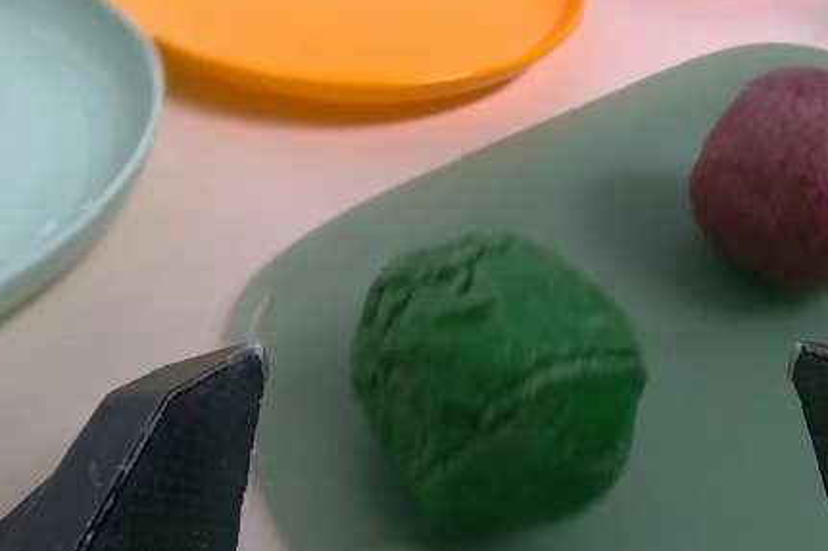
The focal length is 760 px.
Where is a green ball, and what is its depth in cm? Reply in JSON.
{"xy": [496, 369], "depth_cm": 12.9}
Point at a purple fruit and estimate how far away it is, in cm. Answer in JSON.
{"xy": [813, 175], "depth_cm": 18.3}
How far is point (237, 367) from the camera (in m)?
0.093
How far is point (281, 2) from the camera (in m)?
0.298
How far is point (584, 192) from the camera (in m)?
0.242
